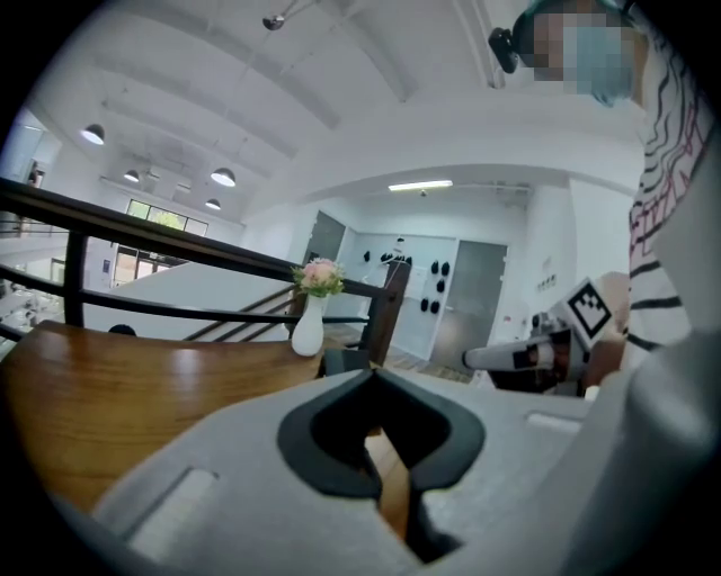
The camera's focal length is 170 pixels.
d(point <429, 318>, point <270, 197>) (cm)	468
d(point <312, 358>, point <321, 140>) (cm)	405
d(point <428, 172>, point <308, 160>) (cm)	281
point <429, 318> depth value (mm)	3151
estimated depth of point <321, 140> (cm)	280
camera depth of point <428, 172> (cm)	142
